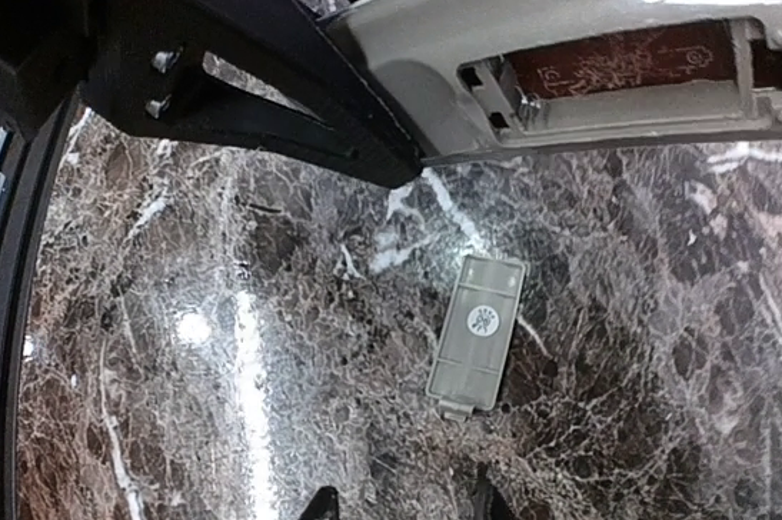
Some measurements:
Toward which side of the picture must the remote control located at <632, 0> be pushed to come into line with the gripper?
left
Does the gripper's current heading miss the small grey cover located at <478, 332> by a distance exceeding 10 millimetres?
yes
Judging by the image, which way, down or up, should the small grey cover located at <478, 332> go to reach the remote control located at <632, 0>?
up
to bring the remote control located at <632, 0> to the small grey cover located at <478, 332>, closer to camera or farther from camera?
farther
